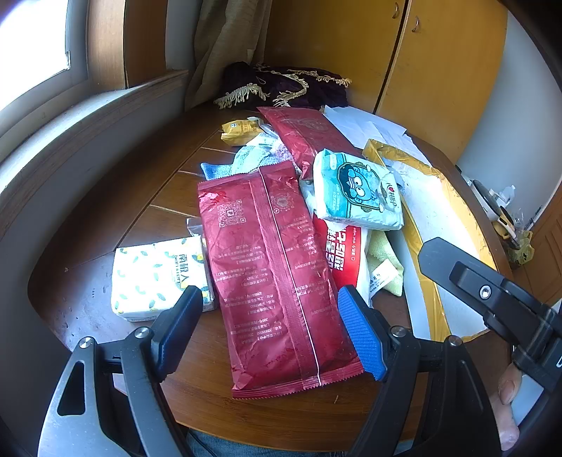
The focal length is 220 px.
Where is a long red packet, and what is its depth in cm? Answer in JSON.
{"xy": [289, 341], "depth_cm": 11.6}
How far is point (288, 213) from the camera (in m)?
0.156
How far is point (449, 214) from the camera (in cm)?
28.1
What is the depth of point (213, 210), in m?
0.159
